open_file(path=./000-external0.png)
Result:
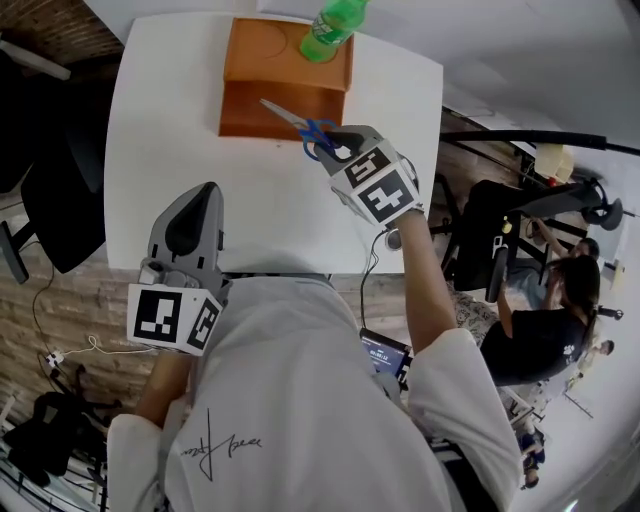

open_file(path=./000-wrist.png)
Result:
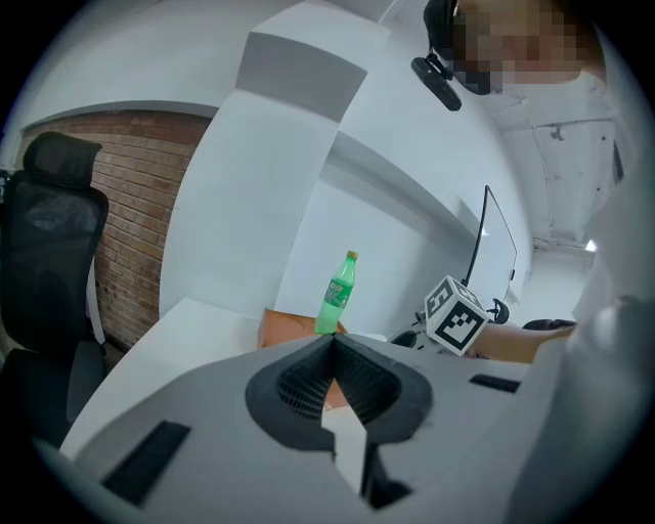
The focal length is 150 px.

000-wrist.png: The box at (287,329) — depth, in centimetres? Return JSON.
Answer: {"answer_cm": 36.1}
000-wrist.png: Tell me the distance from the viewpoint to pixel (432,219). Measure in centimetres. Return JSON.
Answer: {"answer_cm": 86.5}
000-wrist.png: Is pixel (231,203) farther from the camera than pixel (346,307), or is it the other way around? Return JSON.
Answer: {"answer": "pixel (346,307)"}
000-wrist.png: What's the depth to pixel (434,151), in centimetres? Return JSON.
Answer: {"answer_cm": 61.8}
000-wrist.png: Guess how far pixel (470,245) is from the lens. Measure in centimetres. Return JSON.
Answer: {"answer_cm": 101.2}
